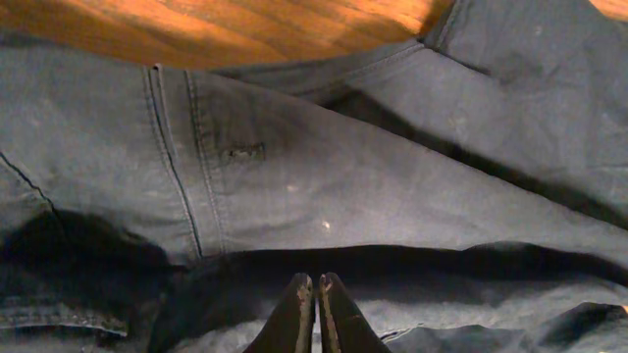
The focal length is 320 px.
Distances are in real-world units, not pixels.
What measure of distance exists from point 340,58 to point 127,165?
0.459 ft

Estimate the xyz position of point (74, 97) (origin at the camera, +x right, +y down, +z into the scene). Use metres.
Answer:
(-0.126, -0.041, 0.163)

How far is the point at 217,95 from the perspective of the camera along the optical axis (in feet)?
0.574

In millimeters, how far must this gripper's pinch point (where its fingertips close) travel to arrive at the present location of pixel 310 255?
117

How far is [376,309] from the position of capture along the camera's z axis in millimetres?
200

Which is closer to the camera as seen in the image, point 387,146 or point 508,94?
point 387,146

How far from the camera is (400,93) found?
21.0cm

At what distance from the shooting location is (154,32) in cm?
17.6

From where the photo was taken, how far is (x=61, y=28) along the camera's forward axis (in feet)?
0.543

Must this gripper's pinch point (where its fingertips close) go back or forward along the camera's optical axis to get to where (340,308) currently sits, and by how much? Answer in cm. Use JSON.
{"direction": "back", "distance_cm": 2.4}

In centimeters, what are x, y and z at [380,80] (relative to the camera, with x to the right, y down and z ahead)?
(4.1, -6.2, 20.6)

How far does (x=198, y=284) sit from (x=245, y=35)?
15.2 cm

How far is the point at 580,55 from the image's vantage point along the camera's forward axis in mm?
231

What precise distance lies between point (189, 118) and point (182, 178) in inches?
1.33

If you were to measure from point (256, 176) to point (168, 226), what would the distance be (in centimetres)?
5.9

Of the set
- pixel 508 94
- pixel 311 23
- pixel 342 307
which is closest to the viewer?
pixel 342 307

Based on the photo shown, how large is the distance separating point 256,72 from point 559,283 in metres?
0.269

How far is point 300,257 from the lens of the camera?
0.683ft

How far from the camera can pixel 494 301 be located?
22.7 cm

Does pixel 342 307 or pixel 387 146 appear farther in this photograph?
pixel 387 146

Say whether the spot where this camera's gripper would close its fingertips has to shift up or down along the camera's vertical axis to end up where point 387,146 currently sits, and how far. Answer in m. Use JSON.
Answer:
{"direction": "up", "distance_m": 0.051}

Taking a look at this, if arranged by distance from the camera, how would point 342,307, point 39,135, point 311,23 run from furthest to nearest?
point 311,23 > point 39,135 > point 342,307

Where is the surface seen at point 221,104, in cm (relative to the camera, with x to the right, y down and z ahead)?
(-5.2, -4.0, 17.5)

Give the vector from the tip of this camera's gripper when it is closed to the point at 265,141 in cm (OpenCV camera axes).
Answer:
(-2.8, -5.4, 8.4)

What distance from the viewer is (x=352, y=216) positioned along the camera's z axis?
7.53 inches

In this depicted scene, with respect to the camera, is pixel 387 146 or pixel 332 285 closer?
pixel 332 285

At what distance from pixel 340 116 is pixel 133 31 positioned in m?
0.123
